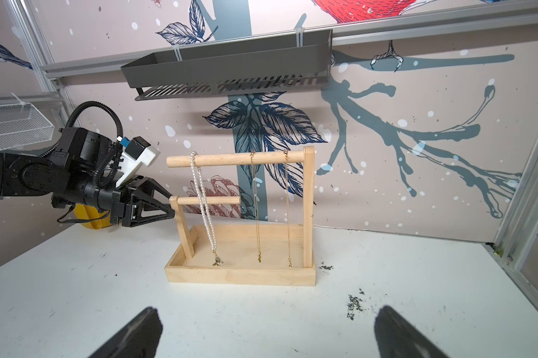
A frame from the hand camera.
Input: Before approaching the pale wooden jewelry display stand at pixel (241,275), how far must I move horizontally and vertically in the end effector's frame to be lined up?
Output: 55 mm to the left / 241 mm down.
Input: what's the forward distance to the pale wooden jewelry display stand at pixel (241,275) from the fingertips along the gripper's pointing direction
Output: 257 mm.
